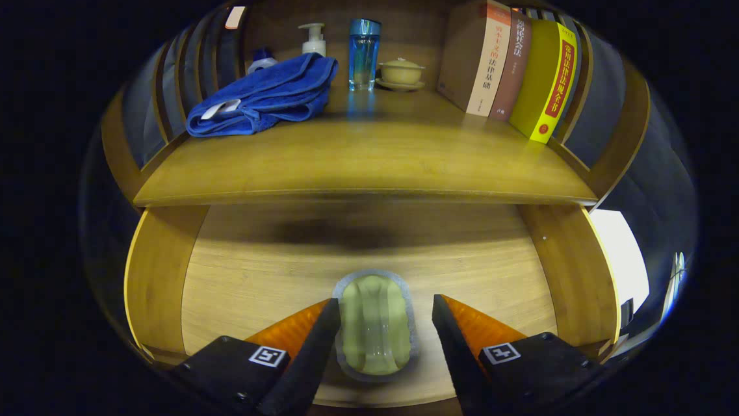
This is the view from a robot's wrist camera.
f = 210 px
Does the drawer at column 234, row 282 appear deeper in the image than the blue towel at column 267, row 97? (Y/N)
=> Y.
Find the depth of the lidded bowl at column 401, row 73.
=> Roughly 11.1 in.
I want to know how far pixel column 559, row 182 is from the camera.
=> It's about 6.1 in away.
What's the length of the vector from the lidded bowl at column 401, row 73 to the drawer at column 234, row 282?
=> About 16.8 in, straight-line.
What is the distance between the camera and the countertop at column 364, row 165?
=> 5.9 in or so.
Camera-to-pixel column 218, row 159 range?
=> It's 6.5 in away.
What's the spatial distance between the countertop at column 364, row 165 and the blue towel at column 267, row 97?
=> I get 5.7 in.
